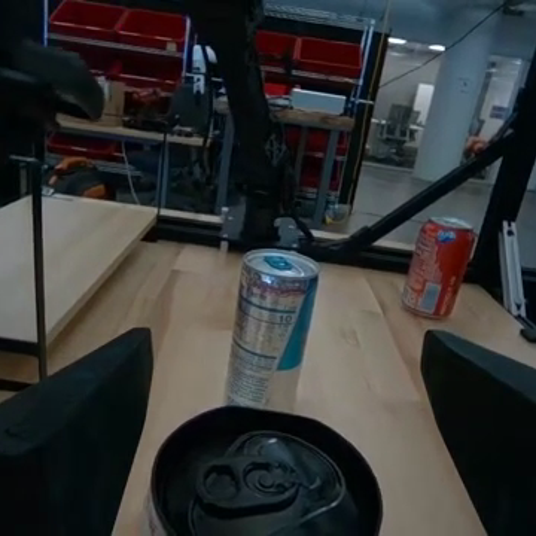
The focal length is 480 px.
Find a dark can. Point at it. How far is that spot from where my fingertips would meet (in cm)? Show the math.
Where the fingertips would meet: pixel (301, 357), depth ≈ 11.0 cm
Dark can: pixel (264, 480), depth ≈ 11.4 cm
Ahead = object depth - fingertip depth = 11.4 - 11.0 = 0.4 cm
Right of the fingertips ≈ -0.8 cm
Down from the fingertips ≈ 3.0 cm
Straight-line distance = √(ahead² + right² + down²) = √(0.4² + (-0.8)² + 3.0²) = 3.1 cm
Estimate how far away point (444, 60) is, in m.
4.222
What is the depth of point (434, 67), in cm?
427.2
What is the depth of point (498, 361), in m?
0.089
